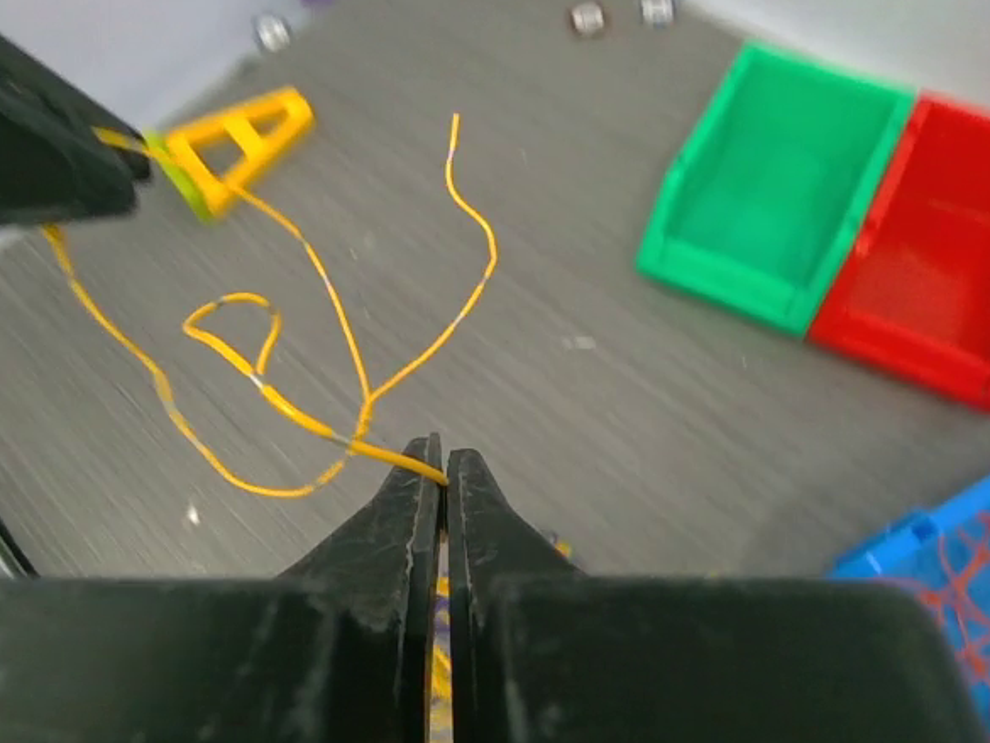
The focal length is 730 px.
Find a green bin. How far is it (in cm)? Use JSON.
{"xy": [769, 183], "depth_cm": 56.1}
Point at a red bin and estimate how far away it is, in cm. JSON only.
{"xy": [948, 307], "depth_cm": 50.3}
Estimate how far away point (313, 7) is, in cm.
73.2
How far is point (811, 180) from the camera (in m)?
0.559
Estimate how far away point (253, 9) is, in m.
0.735
